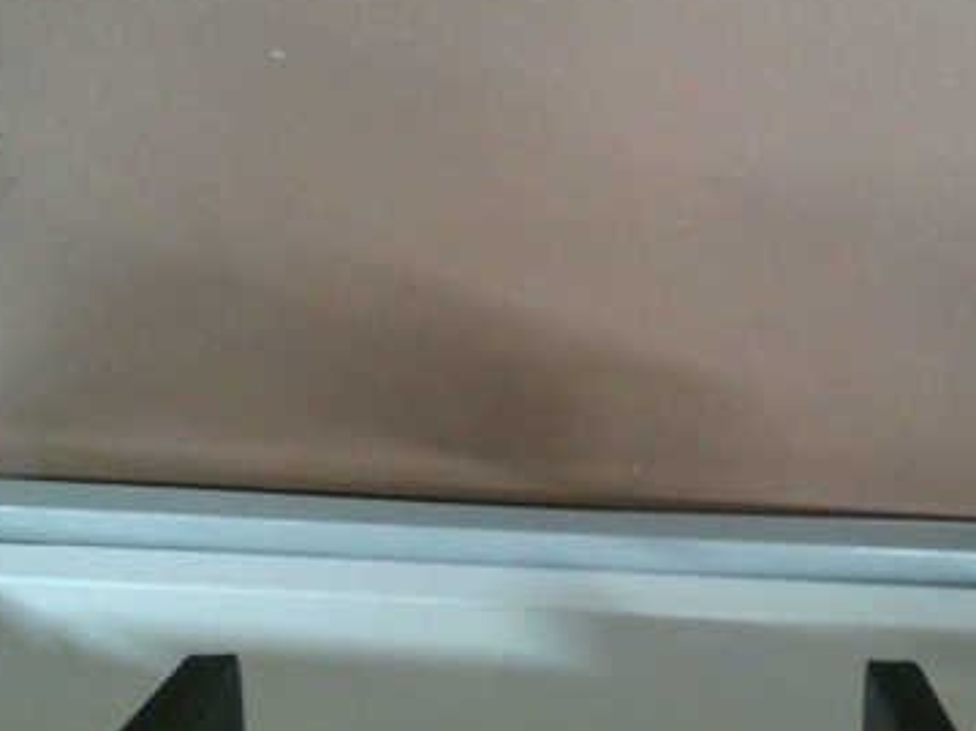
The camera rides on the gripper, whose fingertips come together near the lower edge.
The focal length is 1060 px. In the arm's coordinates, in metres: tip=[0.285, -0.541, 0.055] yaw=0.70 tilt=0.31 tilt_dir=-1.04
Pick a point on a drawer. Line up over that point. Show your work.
Drawer: pixel (558, 610)
Going straight down, the gripper lands at: (554, 716)
Gap right in the image ≈ -0.003 m
Gap up in the image ≈ -0.010 m (measured in the arm's xy plane; from this camera angle, the point appears above the landing spot)
Image right, in the arm's axes = (cos(yaw), sin(yaw)) = (cos(0.70), sin(0.70)) = (0.765, 0.644)
Image up, in the arm's axes = (-sin(yaw), cos(yaw)) = (-0.644, 0.765)
Move = gap right × image right + gap up × image up = -0.003 × (0.765, 0.644) + (-0.010) × (-0.644, 0.765) = (0.004, -0.010) m
Goal = tip + move = (0.285, -0.541) + (0.004, -0.010) = (0.289, -0.551) m
Distance to move = √(0.004² + (-0.010)²) = 0.011 m
Already lined up (within 0.02 m)? 0.011 < 0.02, so yes
